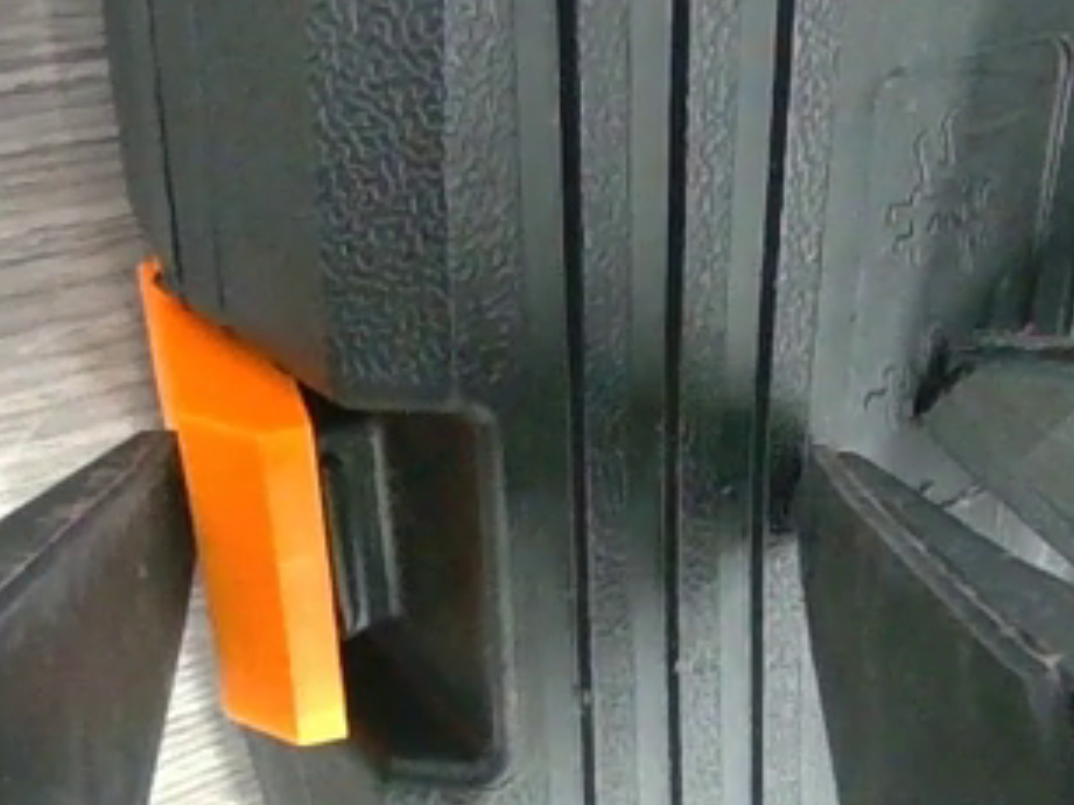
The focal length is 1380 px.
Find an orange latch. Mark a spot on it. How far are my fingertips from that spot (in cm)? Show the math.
Where the fingertips would meet: pixel (494, 466), depth ≈ 14.9 cm
Orange latch: pixel (239, 411), depth ≈ 12.1 cm
Forward = object depth - fingertip depth = 12.1 - 14.9 = -2.8 cm
Right of the fingertips ≈ -2.2 cm
Down from the fingertips ≈ -0.8 cm
Distance = √(forward² + right² + down²) = √((-2.8)² + (-2.2)² + (-0.8)²) = 3.6 cm
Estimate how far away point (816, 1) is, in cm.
12.2
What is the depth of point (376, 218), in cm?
10.7
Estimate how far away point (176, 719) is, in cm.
19.6
